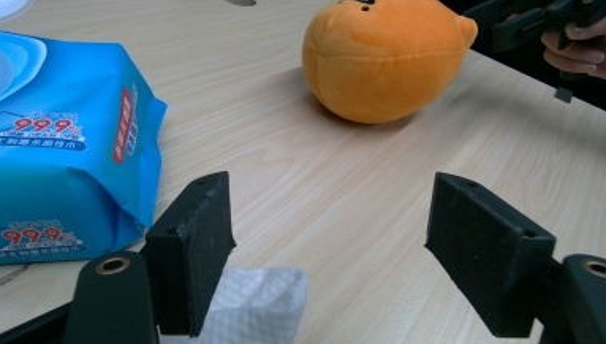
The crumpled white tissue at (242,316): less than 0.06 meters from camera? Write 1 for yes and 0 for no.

0

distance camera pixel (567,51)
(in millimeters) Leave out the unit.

348

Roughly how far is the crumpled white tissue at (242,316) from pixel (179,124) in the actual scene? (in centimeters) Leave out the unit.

19.0

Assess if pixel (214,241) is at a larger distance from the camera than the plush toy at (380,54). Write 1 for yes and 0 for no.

0

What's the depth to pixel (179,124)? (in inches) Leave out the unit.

10.3

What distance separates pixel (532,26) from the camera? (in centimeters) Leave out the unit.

28.7

